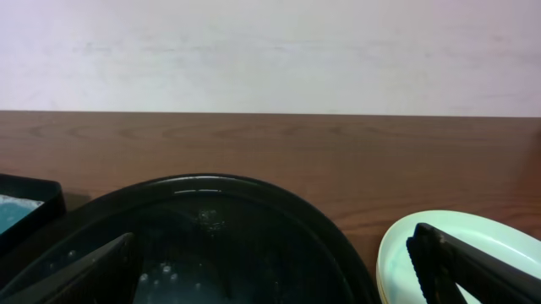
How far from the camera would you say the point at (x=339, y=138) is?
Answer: Approximately 0.52 meters.
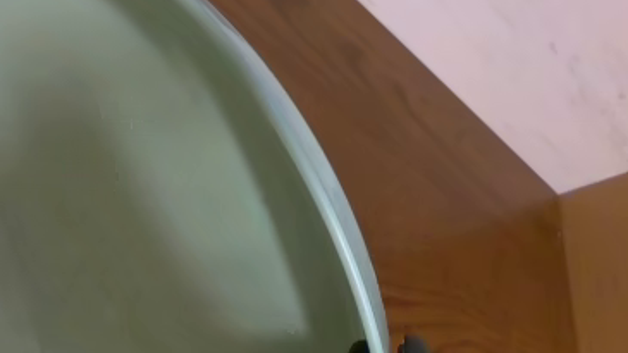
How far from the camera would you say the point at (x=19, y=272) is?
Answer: Approximately 0.15 meters.
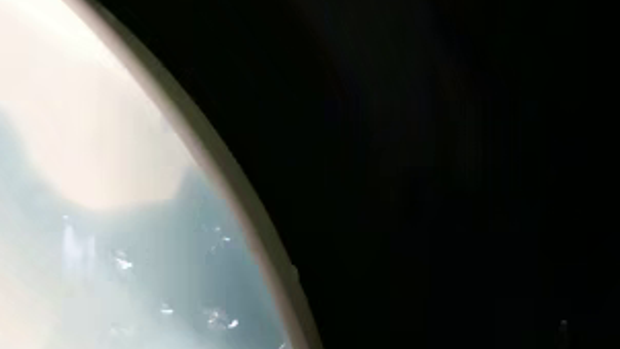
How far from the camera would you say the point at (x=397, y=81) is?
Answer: Approximately 0.08 meters.
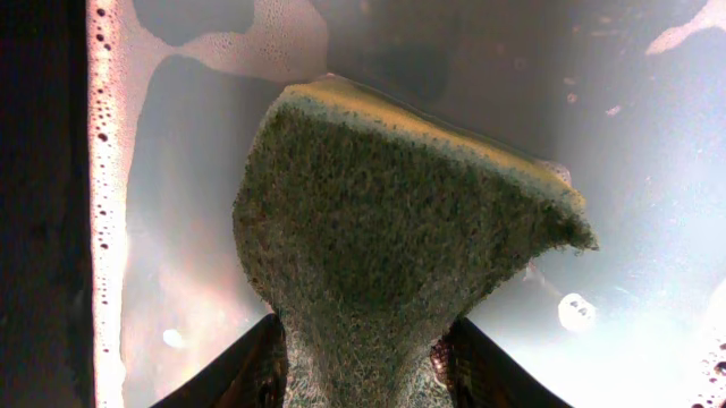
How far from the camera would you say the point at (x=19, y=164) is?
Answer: Approximately 0.10 meters.
